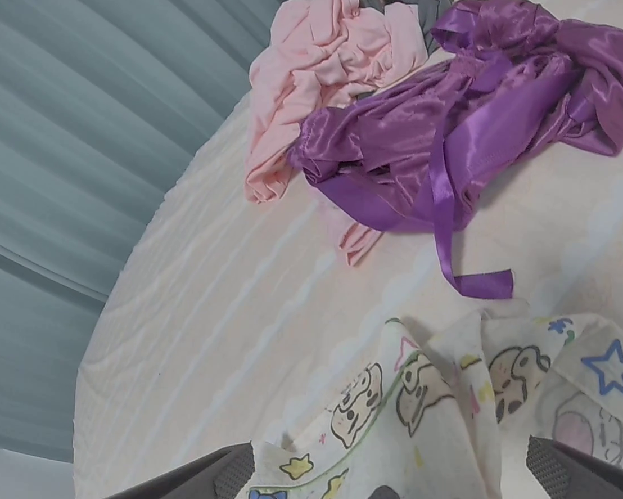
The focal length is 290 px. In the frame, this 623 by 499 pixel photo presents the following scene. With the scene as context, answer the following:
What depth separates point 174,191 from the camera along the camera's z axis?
94.5cm

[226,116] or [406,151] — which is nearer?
[406,151]

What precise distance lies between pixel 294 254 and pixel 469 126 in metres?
0.188

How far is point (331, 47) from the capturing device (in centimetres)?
33.1

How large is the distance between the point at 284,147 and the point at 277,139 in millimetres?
16

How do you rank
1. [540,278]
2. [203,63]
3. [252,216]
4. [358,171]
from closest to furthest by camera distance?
[540,278]
[358,171]
[252,216]
[203,63]

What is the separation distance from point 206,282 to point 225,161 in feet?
1.122

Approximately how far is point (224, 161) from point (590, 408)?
703mm

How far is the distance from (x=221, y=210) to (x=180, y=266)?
12.8cm

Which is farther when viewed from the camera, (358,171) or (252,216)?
(252,216)

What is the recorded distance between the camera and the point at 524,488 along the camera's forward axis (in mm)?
74

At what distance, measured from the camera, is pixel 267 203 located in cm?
38.8

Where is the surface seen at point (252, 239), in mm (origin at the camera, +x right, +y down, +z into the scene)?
(-72, -13, 365)

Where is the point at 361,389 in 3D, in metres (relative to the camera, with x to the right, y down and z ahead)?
(0.027, 0.081, 0.155)

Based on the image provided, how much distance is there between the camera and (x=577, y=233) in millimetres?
118

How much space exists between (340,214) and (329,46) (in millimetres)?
242

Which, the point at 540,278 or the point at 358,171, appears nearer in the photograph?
the point at 540,278

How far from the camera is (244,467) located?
0.081 metres

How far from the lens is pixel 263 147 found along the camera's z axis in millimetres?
347

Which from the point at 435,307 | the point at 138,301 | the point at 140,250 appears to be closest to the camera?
the point at 435,307

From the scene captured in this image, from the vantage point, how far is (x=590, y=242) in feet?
0.365

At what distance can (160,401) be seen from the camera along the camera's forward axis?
1.184ft

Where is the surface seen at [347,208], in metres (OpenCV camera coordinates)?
(0.027, -0.032, 0.230)
